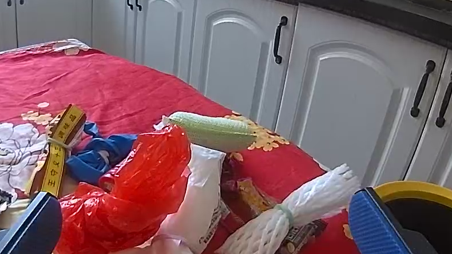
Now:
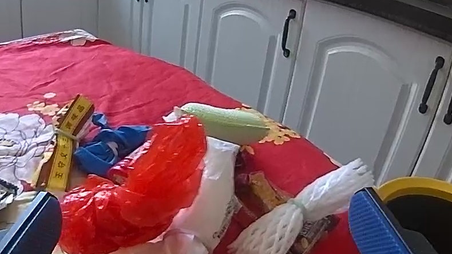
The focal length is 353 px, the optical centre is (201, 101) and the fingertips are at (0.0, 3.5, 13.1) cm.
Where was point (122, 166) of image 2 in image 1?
[111, 174]
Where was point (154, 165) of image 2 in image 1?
[139, 173]
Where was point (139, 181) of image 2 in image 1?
[126, 188]
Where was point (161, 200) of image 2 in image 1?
[147, 206]
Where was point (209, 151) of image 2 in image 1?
[193, 159]
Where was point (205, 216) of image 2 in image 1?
[191, 222]
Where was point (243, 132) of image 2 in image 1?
[229, 139]
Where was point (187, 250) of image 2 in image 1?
out of view
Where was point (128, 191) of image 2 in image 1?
[114, 198]
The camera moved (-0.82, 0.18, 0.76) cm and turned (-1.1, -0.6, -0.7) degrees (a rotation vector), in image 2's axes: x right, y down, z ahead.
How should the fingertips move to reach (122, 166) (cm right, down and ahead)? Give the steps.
Match in image 1: (111, 174)
Lens distortion: small
Corrected for the turn = (111, 174) rotated by (1.1, 0.6, 0.7) degrees = (114, 166)
Parallax in x = 114 - 122 = -8 px, too small to triangulate
Depth ~ 30.5 cm
Right of the camera ~ -7.0 cm
Down from the camera ~ 5.7 cm
From the fingertips = (right, down, depth) - fingertips = (-7.0, 5.7, 30.5) - (0.0, 3.5, 13.1) = (-7.0, 2.2, 17.4) cm
Between the fingers? no
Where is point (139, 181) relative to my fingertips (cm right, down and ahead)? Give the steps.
Match in image 1: (126, 188)
Lens distortion: too large to triangulate
Depth ~ 19.4 cm
Right of the camera = (x - centre x) * depth / focal length = (139 - 201) * 19.4 / 353 = -3.4 cm
Down from the camera = (y - centre y) * depth / focal length = (181 - 101) * 19.4 / 353 = 4.4 cm
From the fingertips = (right, down, depth) - fingertips = (-3.4, 4.4, 19.4) - (0.0, 3.5, 13.1) = (-3.4, 0.9, 6.3) cm
Between the fingers? no
